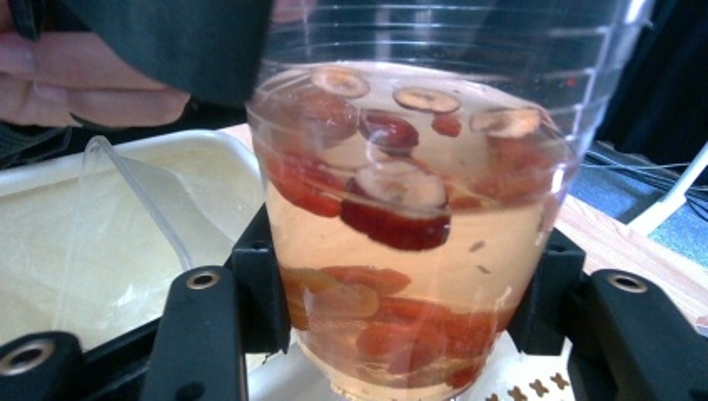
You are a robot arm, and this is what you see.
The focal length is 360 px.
[request] How far does the camera sit from the spot at (286, 263) (mm)?
[reply] The spot at (286, 263) is at a depth of 74 mm.
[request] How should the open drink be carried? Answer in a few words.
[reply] Upright, with a gentle grip
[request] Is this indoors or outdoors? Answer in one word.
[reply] Indoors
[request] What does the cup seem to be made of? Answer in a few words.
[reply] Clear, thin plastic
[request] Looking at this photo, what's the depth of the white tub at (126, 251) (mm)?
[reply] The estimated depth of the white tub at (126, 251) from the camera is 227 mm.
